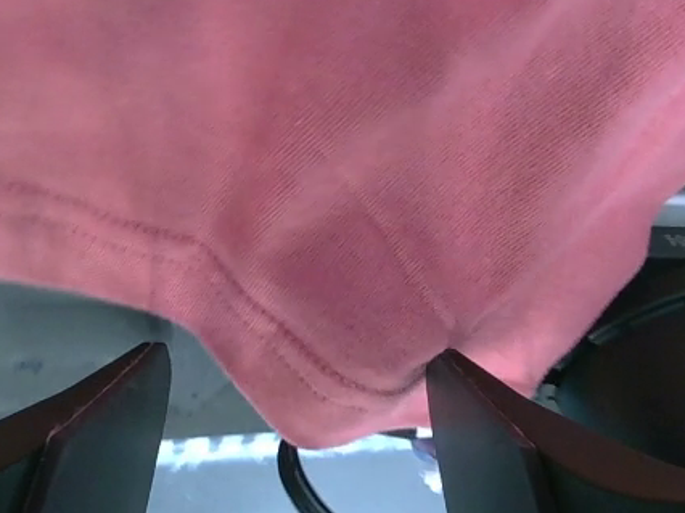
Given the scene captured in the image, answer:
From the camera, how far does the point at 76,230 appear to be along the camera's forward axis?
11.4cm

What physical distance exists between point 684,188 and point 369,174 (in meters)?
0.090

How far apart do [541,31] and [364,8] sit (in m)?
0.028

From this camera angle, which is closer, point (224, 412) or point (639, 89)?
point (639, 89)

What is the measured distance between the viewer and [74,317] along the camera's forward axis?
5.69 inches

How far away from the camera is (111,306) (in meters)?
0.143

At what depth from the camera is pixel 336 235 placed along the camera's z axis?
0.118 meters

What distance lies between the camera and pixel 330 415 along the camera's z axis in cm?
13.8

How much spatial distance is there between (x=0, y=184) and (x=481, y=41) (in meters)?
0.083

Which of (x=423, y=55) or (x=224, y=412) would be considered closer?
(x=423, y=55)

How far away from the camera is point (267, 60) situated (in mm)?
101

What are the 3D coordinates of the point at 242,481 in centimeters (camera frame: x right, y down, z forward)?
(-3.8, 8.4, 23.0)

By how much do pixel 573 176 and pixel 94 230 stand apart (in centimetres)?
8.7

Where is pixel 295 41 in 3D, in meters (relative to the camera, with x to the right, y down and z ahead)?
(-0.008, -0.033, 0.099)

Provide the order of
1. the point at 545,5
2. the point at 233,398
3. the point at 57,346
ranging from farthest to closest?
1. the point at 233,398
2. the point at 57,346
3. the point at 545,5

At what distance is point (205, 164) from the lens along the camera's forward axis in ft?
0.362

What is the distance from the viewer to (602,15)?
102 millimetres

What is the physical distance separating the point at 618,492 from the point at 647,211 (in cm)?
9.6

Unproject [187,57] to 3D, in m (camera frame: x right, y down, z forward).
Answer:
(-0.024, -0.031, 0.098)

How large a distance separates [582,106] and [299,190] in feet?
0.162

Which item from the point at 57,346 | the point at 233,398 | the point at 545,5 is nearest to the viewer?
the point at 545,5

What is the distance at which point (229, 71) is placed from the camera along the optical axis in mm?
101

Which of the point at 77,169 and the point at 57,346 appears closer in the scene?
the point at 77,169
